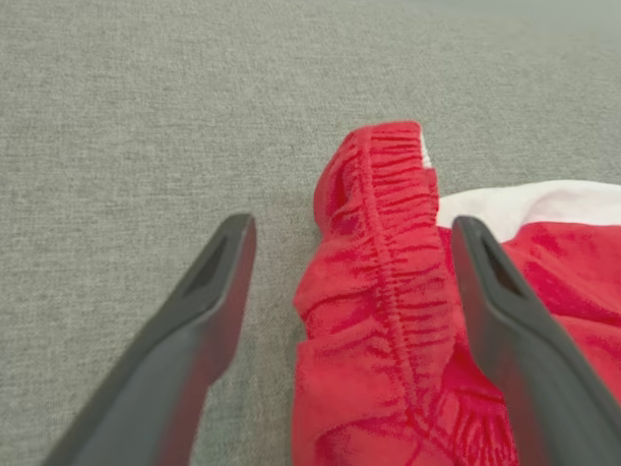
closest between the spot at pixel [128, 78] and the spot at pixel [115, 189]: spot at pixel [115, 189]
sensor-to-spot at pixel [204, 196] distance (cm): 17.8
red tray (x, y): No red tray visible
